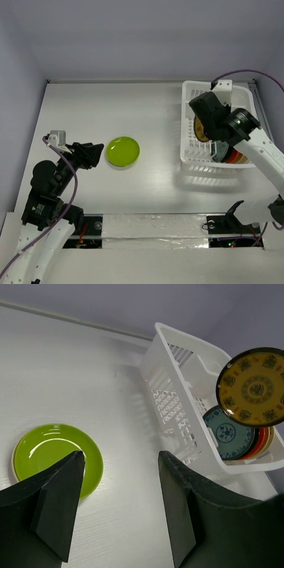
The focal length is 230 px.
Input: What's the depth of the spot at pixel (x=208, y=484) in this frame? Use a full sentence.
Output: The spot at pixel (x=208, y=484) is at a depth of 9.0 cm.
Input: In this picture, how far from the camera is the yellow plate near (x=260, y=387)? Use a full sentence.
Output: The camera's distance to the yellow plate near (x=260, y=387) comes out to 45.3 cm.
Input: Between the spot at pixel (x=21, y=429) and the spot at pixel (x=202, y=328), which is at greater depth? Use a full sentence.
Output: For the spot at pixel (x=21, y=429) versus the spot at pixel (x=202, y=328), the deeper object is the spot at pixel (x=202, y=328).
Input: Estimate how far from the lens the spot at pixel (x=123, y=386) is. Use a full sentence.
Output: The distance between the lens and the spot at pixel (x=123, y=386) is 61.8 cm.
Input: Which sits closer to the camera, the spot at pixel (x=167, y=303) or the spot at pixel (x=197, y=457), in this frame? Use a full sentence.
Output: In the depth comparison of the spot at pixel (x=167, y=303) and the spot at pixel (x=197, y=457), the closer one is the spot at pixel (x=197, y=457).
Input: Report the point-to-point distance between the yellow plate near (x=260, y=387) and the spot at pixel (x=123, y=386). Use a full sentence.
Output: The distance of the yellow plate near (x=260, y=387) from the spot at pixel (x=123, y=386) is about 32.2 cm.
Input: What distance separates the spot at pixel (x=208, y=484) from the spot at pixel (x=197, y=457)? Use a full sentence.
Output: Measured in 3D, the distance from the spot at pixel (x=208, y=484) to the spot at pixel (x=197, y=457) is 40.6 cm.
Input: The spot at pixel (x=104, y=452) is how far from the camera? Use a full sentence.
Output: Looking through the camera, the spot at pixel (x=104, y=452) is about 47.2 cm away.
